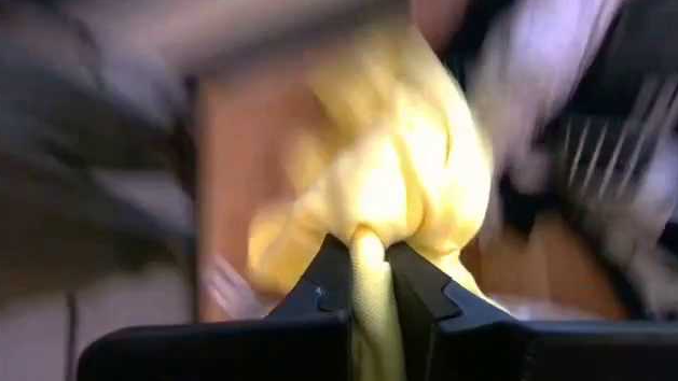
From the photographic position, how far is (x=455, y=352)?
0.168 ft

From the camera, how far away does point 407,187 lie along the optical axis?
0.104m

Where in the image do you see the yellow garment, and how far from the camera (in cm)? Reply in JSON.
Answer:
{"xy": [369, 229], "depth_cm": 9.6}

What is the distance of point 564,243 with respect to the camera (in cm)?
24.2

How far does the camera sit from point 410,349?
0.236 feet

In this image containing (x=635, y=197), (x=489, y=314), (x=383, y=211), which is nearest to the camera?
(x=489, y=314)

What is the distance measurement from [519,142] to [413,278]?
0.221 metres

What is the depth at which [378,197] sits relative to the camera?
3.95 inches

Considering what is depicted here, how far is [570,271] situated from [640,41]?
161 millimetres

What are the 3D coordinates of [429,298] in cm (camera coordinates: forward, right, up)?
(6.6, 1.7, -2.1)

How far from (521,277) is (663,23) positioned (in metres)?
0.191

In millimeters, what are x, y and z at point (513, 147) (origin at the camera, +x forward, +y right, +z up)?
(255, 129, 31)

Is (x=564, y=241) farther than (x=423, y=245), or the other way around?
(x=564, y=241)

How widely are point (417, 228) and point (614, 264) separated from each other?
0.207m

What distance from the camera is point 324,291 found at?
0.069 meters

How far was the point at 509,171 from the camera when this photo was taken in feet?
0.849

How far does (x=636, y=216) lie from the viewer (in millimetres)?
224

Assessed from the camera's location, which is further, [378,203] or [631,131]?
[631,131]
